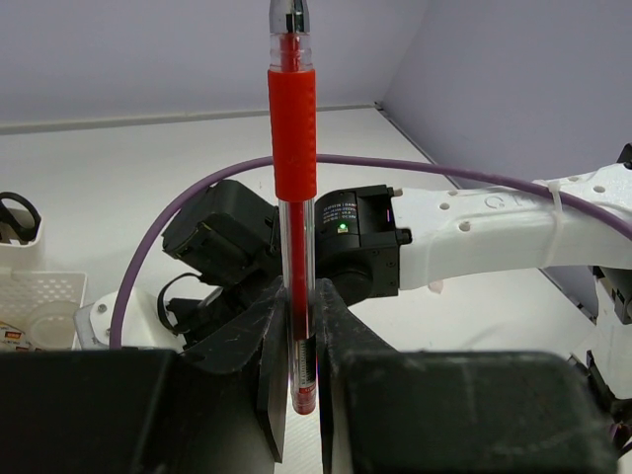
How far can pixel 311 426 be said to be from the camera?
435 mm

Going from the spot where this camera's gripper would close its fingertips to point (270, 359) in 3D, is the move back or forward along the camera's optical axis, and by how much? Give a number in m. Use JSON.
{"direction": "back", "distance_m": 0.062}

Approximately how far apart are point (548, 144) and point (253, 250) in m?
0.74

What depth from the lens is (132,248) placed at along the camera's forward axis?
0.50 m

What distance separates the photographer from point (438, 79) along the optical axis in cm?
91.1

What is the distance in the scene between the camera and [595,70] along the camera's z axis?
2.227 ft

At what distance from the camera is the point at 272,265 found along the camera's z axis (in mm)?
272

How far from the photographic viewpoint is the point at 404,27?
34.77 inches

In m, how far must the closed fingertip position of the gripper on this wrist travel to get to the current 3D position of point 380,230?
0.13

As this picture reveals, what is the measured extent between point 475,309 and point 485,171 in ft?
1.25

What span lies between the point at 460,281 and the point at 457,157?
0.38 metres

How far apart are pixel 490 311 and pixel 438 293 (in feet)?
0.32

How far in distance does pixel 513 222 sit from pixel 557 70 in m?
0.64

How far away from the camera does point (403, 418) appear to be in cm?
3.1

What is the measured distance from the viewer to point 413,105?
3.228ft

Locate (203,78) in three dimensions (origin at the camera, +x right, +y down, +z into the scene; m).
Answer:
(-0.208, -0.297, 0.696)

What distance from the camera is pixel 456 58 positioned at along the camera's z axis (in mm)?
867

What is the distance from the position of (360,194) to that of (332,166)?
48.2 cm

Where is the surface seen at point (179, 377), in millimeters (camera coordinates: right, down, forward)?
(-15, 15, 42)

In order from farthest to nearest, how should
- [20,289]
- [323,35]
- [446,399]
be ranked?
[323,35]
[20,289]
[446,399]

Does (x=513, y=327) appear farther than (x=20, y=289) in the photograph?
Yes

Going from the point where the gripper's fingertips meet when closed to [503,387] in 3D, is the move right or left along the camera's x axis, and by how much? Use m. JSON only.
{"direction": "right", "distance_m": 0.021}

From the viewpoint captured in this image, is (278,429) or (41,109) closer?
(278,429)

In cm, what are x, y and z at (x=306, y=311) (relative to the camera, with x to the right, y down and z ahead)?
(-0.4, 2.1, 11.6)

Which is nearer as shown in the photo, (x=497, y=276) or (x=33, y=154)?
(x=33, y=154)

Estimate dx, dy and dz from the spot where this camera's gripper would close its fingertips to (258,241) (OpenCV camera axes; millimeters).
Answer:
(-35, -17, 113)

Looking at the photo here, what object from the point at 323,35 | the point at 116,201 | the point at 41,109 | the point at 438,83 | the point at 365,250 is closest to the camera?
the point at 365,250
